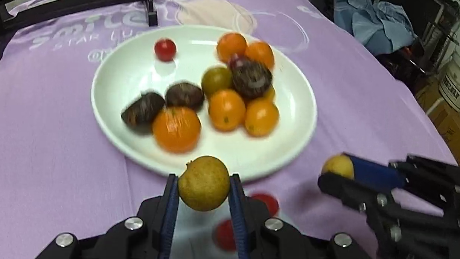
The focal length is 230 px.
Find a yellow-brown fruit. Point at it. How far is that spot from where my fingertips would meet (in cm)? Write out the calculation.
Where the fingertips would meet: pixel (201, 182), depth ≈ 13.1 cm
Yellow-brown fruit: pixel (203, 184), depth ≈ 10.7 cm
Ahead = object depth - fingertip depth = 10.7 - 13.1 = -2.4 cm
Right of the fingertips ≈ 0.1 cm
Down from the fingertips ≈ -0.5 cm
Straight-line distance = sqrt(ahead^2 + right^2 + down^2) = sqrt((-2.4)^2 + 0.1^2 + (-0.5)^2) = 2.5 cm
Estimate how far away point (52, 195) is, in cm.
17.5
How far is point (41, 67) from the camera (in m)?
0.291
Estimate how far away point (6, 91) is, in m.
0.253
